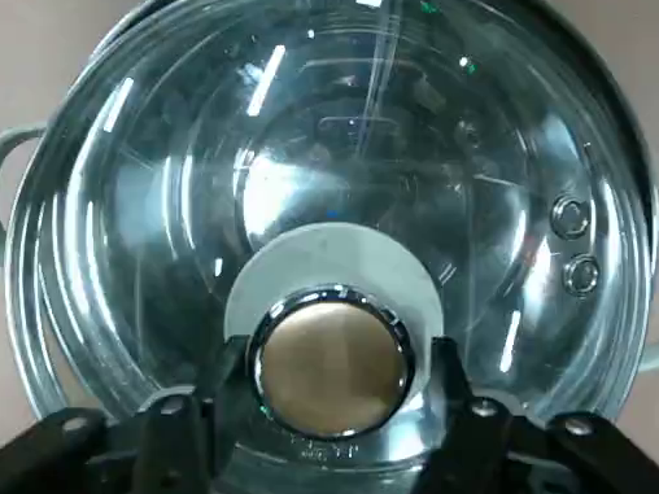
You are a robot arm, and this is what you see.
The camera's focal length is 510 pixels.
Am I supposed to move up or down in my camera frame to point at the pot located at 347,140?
Up
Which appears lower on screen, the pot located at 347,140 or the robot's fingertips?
The robot's fingertips
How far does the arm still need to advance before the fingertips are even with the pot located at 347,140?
~6.7 cm
